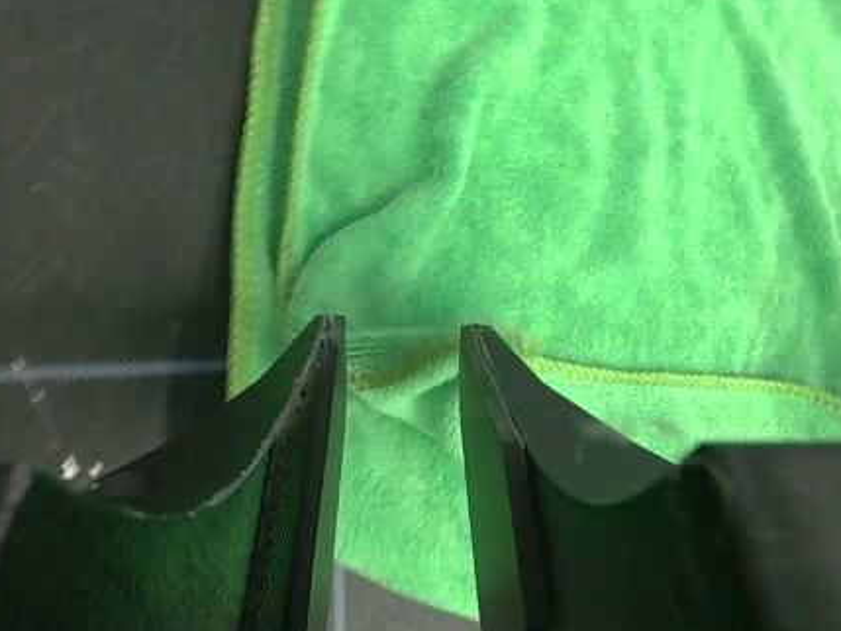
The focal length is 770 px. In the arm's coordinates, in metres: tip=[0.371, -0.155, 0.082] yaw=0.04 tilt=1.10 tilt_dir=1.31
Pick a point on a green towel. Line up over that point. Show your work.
Green towel: at (571, 79)
Spot straight below the gripper: (281, 347)
Gap right in the image: about 0.099 m
Gap up in the image: about 0.091 m
Image right, in the arm's axes = (cos(yaw), sin(yaw)) = (cos(0.04), sin(0.04)) = (0.999, 0.040)
Image up, in the arm's axes = (-sin(yaw), cos(yaw)) = (-0.040, 0.999)
Move = gap right * image right + gap up * image up = 0.099 * (0.999, 0.040) + 0.091 * (-0.040, 0.999) = (0.095, 0.095) m
Goal = tip + move = (0.371, -0.155) + (0.095, 0.095) = (0.466, -0.060) m
Length of the move = sqrt(0.095^2 + 0.095^2) = 0.134 m
Lined up before moving (within 0.02 m)? 0.134 >= 0.02, so no
